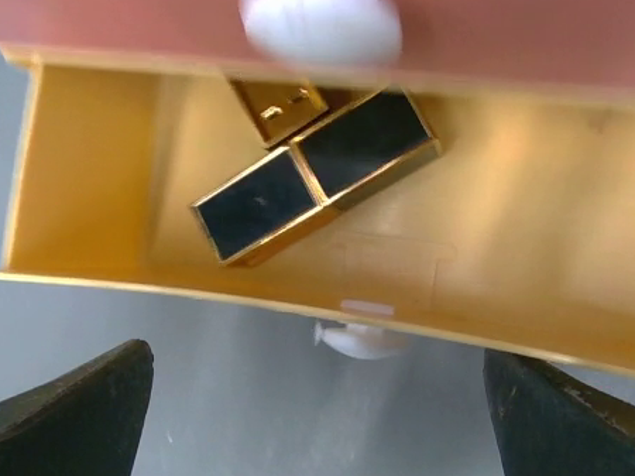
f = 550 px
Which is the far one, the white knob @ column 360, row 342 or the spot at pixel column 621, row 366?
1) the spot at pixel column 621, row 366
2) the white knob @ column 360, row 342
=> 2
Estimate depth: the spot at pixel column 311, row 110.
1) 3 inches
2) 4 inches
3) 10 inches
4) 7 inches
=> 4
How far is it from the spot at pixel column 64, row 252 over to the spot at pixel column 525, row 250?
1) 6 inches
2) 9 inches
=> 1
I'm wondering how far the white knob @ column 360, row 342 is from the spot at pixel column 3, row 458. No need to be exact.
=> 5 inches
